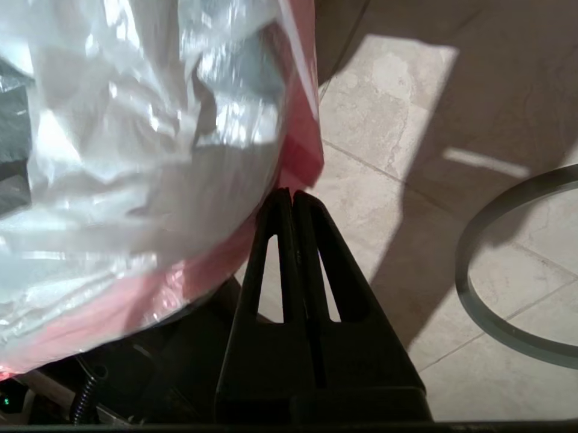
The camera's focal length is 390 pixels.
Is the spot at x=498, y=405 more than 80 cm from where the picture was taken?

no

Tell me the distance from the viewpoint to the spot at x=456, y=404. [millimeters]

595 mm

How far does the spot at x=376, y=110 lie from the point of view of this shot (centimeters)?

36.2 cm

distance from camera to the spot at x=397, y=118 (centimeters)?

36.1 cm

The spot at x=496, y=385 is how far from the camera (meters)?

0.538 m

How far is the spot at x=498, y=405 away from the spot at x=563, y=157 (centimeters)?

39.3 cm

